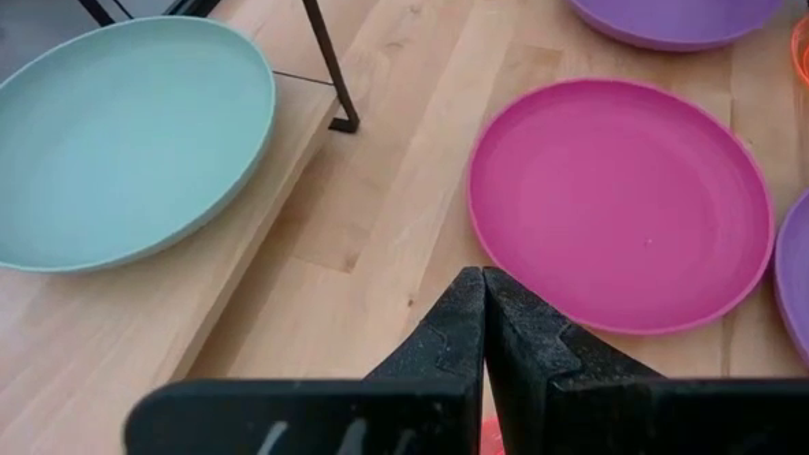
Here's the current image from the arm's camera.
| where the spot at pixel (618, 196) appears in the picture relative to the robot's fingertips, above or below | above |
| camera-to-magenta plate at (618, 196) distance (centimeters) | 30.9 |
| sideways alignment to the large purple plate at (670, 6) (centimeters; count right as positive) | 20.4 |
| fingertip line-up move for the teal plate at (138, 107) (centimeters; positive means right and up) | [-22.1, 2.1] |
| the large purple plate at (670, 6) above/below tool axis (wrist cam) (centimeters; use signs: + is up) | 9.8 |
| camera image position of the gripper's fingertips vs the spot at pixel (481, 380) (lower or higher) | higher |
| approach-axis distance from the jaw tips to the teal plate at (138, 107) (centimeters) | 21.5 |
